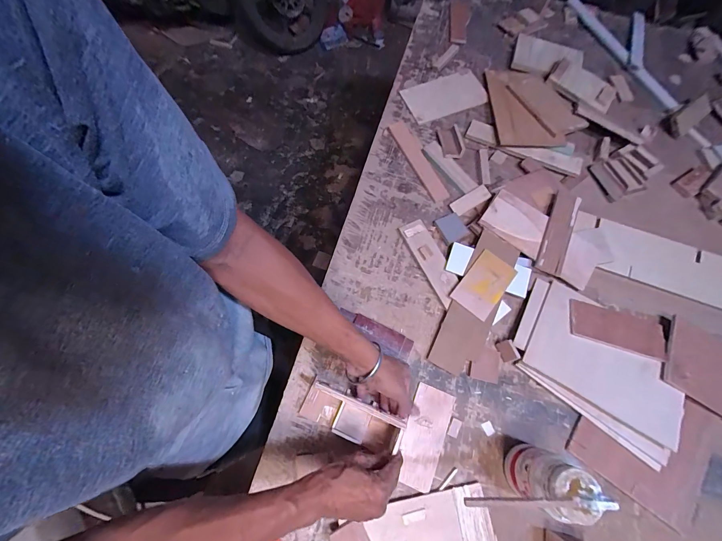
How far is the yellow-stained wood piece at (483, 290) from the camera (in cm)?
60.7
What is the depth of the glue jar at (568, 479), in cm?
45.2
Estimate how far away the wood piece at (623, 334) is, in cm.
57.7
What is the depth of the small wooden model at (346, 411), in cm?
50.7
